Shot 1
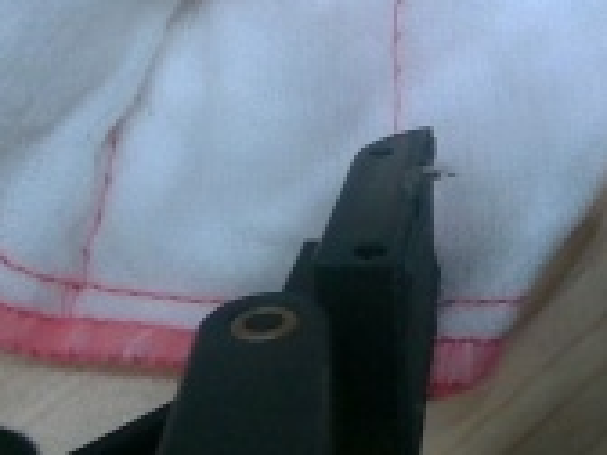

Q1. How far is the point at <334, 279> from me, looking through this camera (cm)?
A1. 7.2

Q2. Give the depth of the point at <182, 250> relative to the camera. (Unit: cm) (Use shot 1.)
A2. 10.6

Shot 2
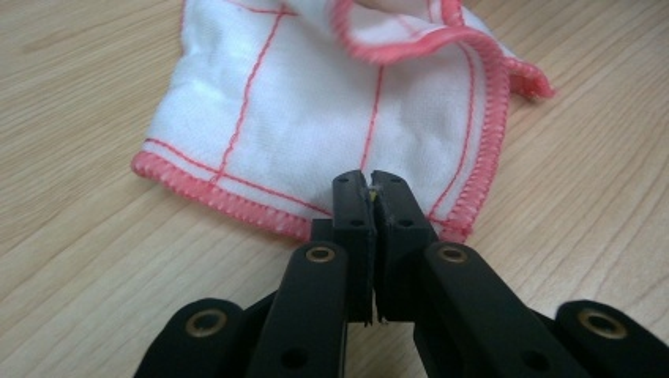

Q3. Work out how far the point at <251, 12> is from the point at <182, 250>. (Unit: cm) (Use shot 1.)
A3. 4.5

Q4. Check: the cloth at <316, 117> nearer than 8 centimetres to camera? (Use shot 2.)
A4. nope

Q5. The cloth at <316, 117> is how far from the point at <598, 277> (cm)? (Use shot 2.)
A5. 10.1

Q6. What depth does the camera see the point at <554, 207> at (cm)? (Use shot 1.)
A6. 10.8

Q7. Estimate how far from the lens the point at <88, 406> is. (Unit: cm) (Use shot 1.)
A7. 11.5

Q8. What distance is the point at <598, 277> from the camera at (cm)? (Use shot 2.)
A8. 10.2

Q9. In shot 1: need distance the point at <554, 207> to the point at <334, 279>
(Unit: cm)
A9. 4.9

